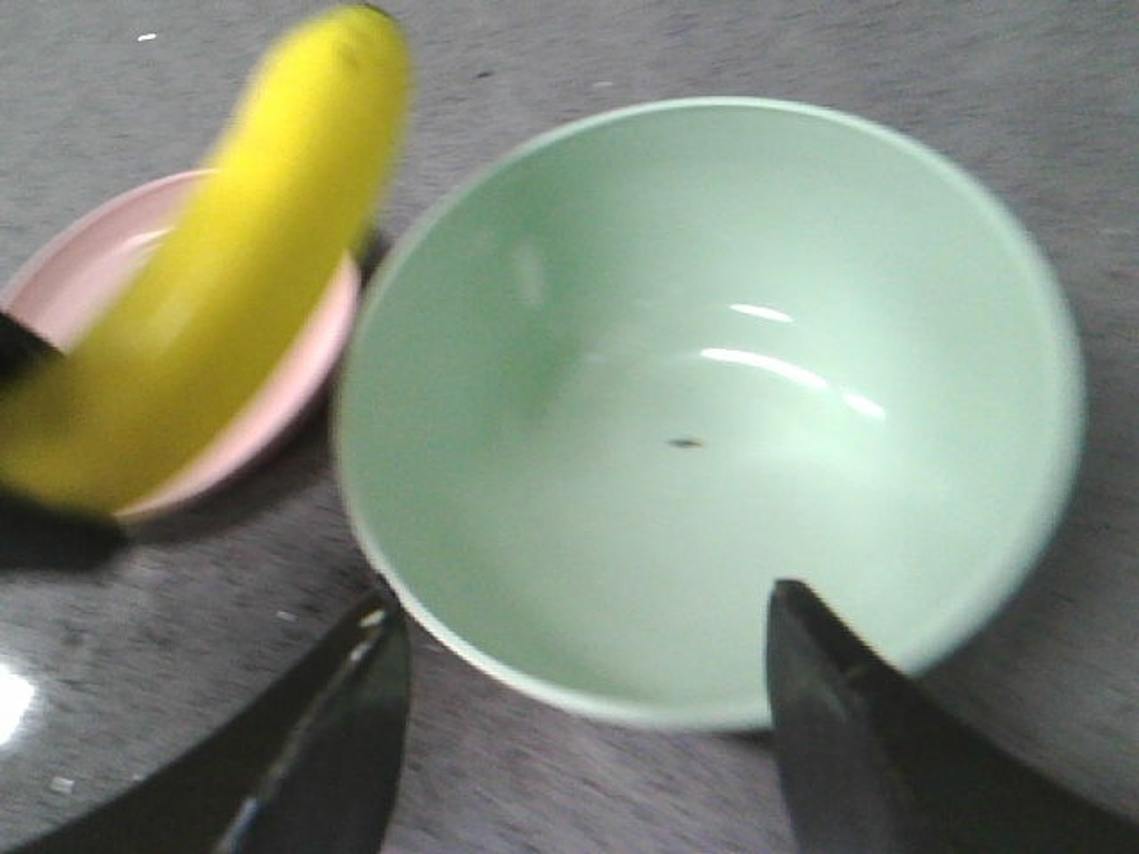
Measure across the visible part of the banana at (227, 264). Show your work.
Actual size ≈ 14.8 cm
Edge pixels: (41, 502), (403, 40)
Apparent size = sqrt((403 - 41)^2 + (502 - 40)^2) = 587 px
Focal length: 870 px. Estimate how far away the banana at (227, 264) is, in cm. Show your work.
Depth = focal length * actual size / apparent size = 870 * 14.8 / 587 = 21.9 cm
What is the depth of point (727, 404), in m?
0.32
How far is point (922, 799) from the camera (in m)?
0.07
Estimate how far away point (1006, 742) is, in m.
0.25
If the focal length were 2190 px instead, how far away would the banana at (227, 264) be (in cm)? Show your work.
Depth = focal length * actual size / apparent size = 2190 * 14.8 / 587 = 55.2 cm
